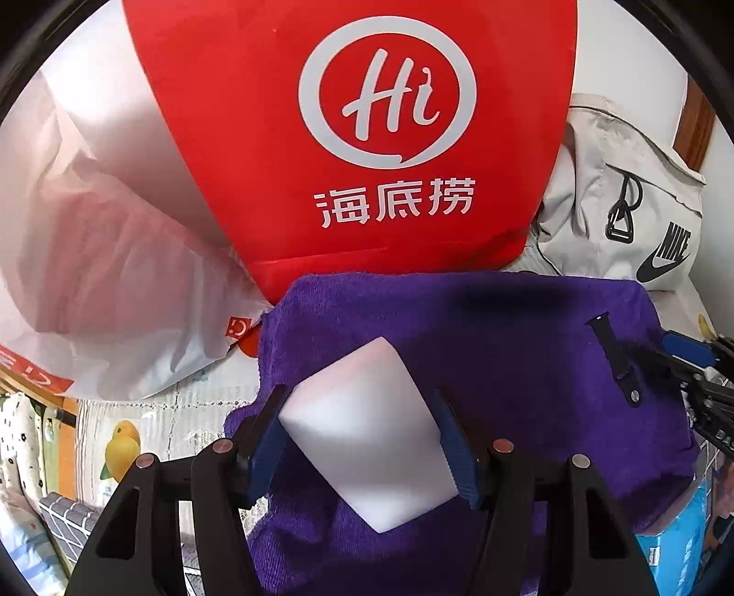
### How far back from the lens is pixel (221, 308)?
I'd say 20.3 centimeters.

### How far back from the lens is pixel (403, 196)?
I'd say 15.3 centimeters.

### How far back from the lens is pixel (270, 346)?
I'd say 18.1 centimeters.

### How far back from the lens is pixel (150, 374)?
I'd say 16.0 centimeters.

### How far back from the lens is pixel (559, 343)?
I'd say 18.9 centimeters.

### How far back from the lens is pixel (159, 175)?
I'd say 15.1 centimeters.

